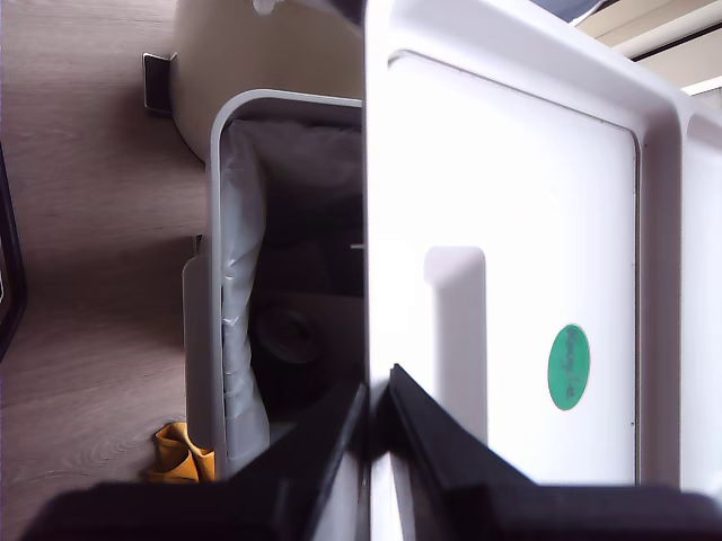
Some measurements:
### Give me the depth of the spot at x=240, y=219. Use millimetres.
240 mm.

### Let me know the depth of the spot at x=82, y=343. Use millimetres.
818 mm.

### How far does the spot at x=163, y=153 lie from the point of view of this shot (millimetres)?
853 mm.

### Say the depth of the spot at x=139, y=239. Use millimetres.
844 mm.

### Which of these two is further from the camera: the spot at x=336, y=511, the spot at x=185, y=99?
The spot at x=185, y=99.

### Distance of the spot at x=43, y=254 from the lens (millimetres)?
788 mm.

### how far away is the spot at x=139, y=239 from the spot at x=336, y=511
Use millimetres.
847 mm.

